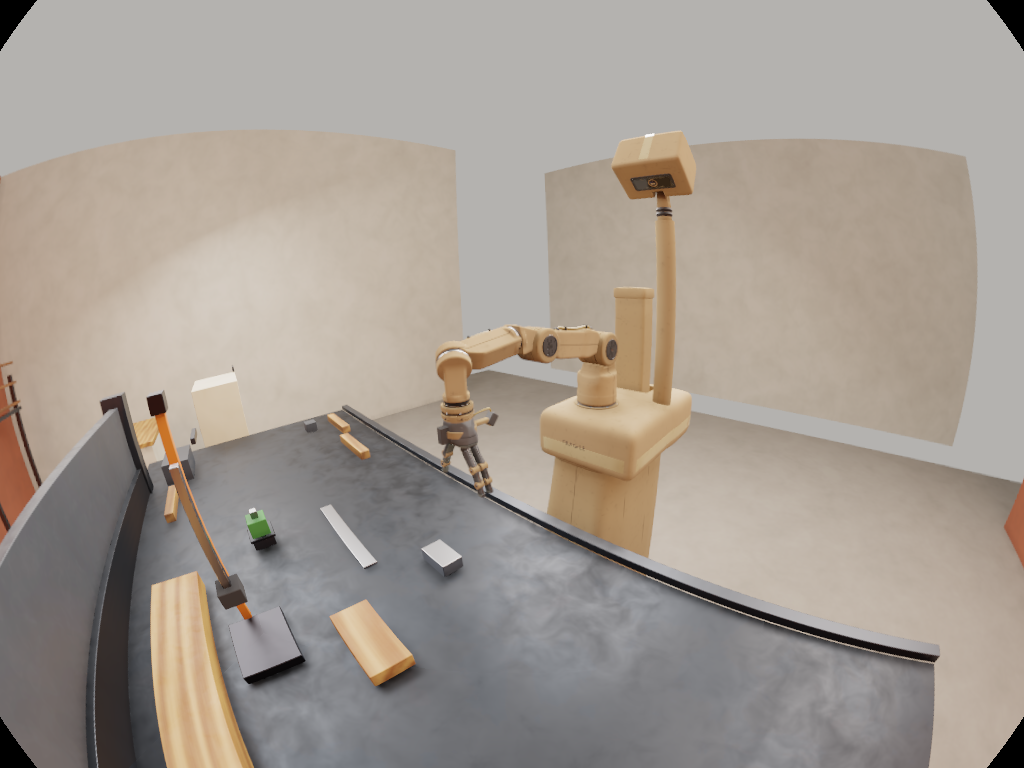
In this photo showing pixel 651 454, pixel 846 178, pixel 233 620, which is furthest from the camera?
pixel 846 178

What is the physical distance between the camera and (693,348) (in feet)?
14.34

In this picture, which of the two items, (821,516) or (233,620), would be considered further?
(821,516)

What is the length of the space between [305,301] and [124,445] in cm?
285.3

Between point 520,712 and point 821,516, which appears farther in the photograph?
point 821,516

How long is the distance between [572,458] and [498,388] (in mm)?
4229

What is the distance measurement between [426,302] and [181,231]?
292.4 cm

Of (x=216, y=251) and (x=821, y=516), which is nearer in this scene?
(x=821, y=516)

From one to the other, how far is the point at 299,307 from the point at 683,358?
460.4cm

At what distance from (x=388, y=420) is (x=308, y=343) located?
4.110 feet

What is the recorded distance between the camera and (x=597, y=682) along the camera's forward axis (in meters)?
0.41

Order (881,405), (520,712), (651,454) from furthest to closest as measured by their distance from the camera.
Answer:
(881,405), (651,454), (520,712)

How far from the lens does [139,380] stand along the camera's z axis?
2.11m

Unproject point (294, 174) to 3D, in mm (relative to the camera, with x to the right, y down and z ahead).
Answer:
(-2198, -2117, 2847)

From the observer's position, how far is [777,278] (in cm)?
337.7

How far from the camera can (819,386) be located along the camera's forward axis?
324.4 centimetres

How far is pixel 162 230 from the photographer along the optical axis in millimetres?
2036

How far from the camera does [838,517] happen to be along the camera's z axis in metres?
1.68

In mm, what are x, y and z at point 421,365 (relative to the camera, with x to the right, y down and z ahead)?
(-1106, -226, 4404)

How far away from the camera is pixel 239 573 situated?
1.948 ft

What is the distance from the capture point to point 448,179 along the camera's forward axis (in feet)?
13.64

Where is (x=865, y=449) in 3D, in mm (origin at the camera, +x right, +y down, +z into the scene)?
(3507, 650, 2412)

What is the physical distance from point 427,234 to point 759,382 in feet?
14.57
